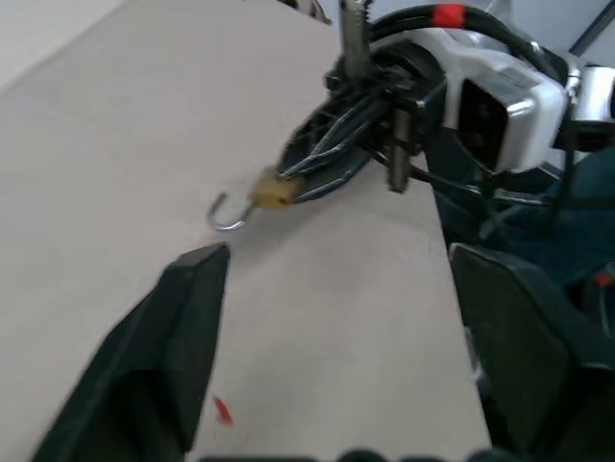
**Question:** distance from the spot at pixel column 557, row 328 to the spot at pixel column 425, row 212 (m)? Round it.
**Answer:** 0.30m

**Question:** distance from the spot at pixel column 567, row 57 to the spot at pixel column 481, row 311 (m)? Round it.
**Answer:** 0.32m

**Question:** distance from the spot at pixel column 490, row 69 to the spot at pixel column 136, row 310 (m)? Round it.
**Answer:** 0.19m

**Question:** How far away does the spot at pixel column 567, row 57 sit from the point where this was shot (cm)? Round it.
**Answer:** 30cm

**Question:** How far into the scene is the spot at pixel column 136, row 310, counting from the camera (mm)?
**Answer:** 69mm

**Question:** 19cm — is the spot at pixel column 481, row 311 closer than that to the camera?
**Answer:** Yep

